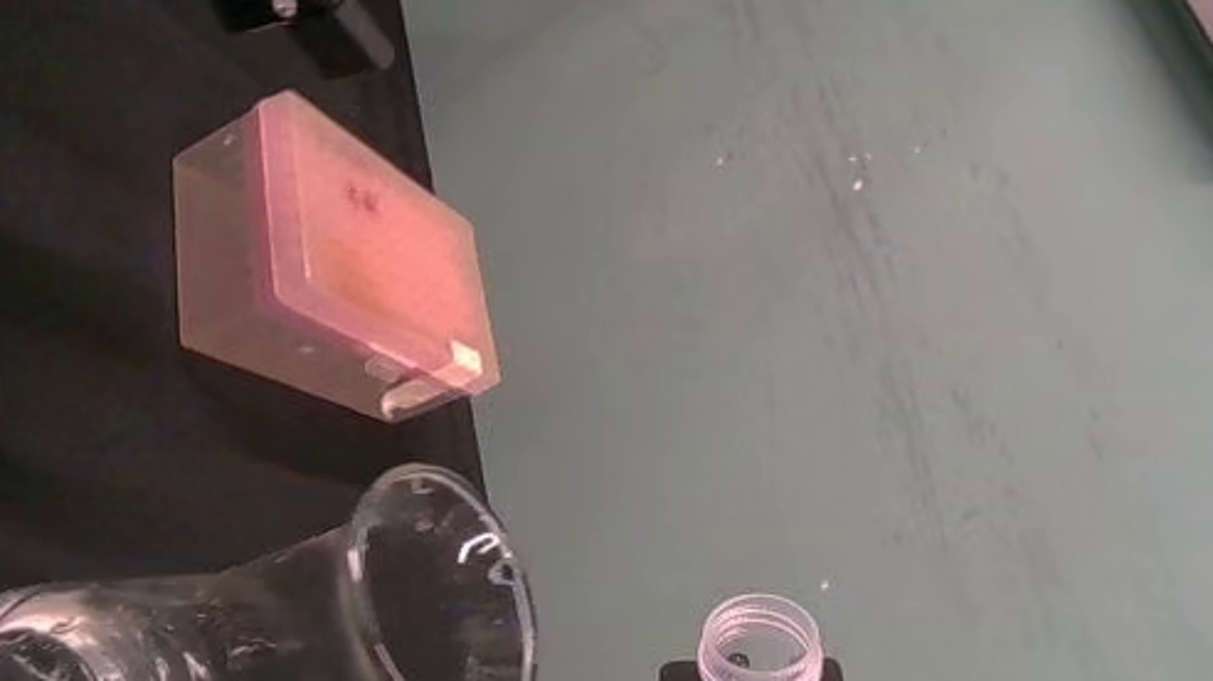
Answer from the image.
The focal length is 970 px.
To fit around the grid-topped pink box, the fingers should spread 4.8 in.
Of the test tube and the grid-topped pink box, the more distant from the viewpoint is the grid-topped pink box.
